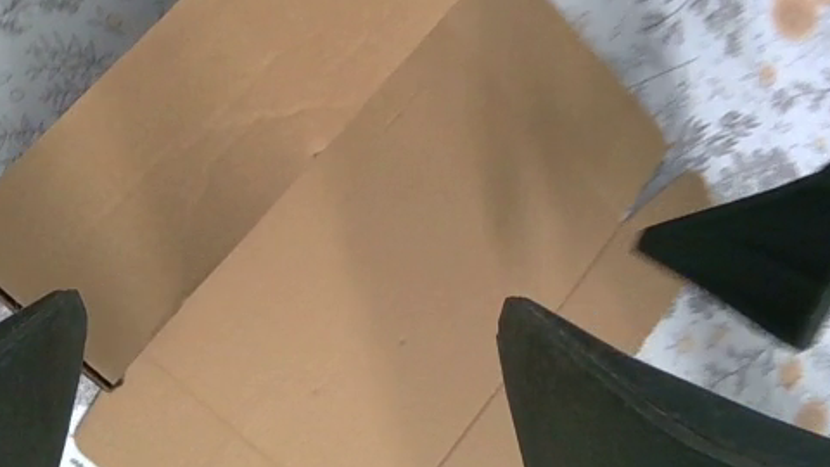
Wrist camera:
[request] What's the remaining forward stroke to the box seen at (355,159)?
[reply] 0.211 m
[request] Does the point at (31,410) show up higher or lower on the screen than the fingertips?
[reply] lower
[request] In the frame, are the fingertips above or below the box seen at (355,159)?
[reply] below
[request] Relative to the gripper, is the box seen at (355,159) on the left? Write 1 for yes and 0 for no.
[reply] 0
